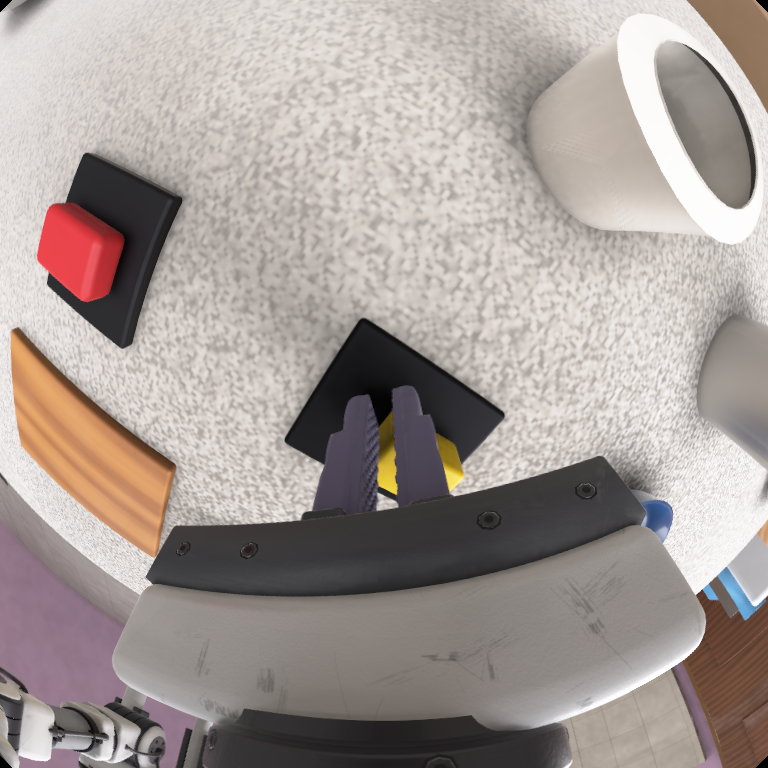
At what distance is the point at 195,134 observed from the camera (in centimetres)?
11.5

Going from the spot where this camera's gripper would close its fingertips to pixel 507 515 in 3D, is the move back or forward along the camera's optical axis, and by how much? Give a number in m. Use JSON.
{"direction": "back", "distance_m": 0.098}

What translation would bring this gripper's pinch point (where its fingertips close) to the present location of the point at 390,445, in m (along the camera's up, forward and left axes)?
(-0.016, -0.007, -0.002)

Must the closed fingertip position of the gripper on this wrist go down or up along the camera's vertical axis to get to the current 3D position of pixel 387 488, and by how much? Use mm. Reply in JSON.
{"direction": "down", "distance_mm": 40}

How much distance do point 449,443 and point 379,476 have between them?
46mm

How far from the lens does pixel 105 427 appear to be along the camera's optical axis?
17.7 centimetres

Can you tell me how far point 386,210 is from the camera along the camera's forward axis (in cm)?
13.7

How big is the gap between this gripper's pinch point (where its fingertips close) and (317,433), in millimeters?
51

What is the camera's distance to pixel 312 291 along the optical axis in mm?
153

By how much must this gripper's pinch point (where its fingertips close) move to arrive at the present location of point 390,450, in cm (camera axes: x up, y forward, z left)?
(-1.9, -0.7, -0.2)

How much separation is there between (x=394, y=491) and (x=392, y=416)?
0.038 metres

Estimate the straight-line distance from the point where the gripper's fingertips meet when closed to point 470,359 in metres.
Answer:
0.054

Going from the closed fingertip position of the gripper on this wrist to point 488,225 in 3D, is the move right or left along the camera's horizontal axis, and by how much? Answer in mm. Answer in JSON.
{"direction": "right", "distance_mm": 50}

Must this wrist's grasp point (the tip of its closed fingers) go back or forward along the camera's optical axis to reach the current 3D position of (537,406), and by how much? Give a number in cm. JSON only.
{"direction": "forward", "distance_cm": 2.6}

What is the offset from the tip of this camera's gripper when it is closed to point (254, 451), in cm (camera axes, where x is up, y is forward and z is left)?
(-3.1, 4.0, 8.4)

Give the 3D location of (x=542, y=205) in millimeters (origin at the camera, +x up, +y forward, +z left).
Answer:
(91, 133, -81)

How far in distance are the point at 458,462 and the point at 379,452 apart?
0.140 ft

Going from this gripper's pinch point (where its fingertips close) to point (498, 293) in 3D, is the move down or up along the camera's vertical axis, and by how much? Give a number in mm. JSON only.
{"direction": "up", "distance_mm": 58}

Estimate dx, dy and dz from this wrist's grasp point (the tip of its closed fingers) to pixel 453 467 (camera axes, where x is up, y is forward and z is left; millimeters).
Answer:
(-29, 0, -34)

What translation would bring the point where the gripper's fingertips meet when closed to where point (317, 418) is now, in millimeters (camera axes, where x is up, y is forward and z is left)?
(-7, 25, 38)
